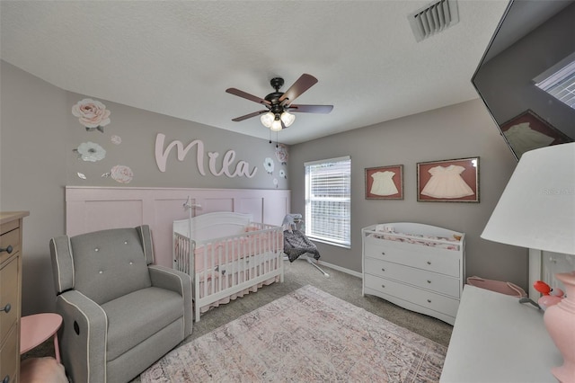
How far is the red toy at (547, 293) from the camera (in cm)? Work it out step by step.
Edges: (533, 283), (564, 297)
Real span ≈ 14.5 cm
Apparent span = √((564 − 533)² + (297 − 283)²) = 34 px
Focal length ≈ 210 px
Depth = focal length × real span / apparent span = 210 × 14.5 / 34 = 89.6 cm
